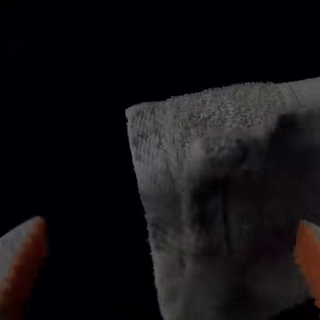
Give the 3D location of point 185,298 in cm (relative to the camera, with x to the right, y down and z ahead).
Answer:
(1.0, 5.5, 13.8)

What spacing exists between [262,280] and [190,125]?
0.229ft

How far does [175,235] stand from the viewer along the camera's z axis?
139 mm

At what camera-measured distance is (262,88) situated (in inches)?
5.61

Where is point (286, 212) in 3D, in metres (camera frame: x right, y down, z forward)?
(0.051, 0.021, 0.140)

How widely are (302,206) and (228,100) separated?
5.4 cm

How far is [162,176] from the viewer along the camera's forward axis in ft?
0.435

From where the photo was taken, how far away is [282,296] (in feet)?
0.463

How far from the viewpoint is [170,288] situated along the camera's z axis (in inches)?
5.48

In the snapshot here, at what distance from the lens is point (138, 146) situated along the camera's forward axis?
0.443ft

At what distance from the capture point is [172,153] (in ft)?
0.434

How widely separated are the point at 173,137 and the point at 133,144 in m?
0.015

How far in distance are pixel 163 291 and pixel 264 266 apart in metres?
0.042

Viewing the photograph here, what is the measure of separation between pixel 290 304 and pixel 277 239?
1.29 inches

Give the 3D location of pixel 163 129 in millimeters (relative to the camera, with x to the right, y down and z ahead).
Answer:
(1, -11, 135)

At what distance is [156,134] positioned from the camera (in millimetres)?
135

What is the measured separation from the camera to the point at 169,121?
0.136 meters
